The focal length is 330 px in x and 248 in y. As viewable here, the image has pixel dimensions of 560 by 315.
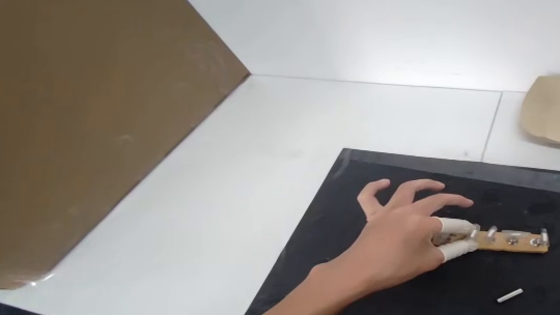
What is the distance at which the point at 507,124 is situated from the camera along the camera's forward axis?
1.174 ft

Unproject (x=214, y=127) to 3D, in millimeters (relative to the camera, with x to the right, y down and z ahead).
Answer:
(-84, -53, 572)

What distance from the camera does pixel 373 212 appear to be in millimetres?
288

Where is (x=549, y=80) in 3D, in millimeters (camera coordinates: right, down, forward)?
(305, -133, 330)

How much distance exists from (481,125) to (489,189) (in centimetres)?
12.3

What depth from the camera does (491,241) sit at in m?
0.260

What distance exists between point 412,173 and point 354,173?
7.3cm

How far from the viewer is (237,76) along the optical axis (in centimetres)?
62.4

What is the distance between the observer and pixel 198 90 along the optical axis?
0.579m

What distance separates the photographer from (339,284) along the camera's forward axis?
23.9 centimetres

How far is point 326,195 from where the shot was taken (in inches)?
15.80

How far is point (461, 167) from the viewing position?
0.349 metres

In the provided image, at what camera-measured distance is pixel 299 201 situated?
1.352ft

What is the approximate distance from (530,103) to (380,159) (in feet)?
0.678

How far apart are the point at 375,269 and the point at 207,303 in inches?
8.17

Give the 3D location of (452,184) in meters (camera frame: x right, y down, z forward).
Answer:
(0.186, 0.034, 0.342)

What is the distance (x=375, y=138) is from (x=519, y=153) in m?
0.186
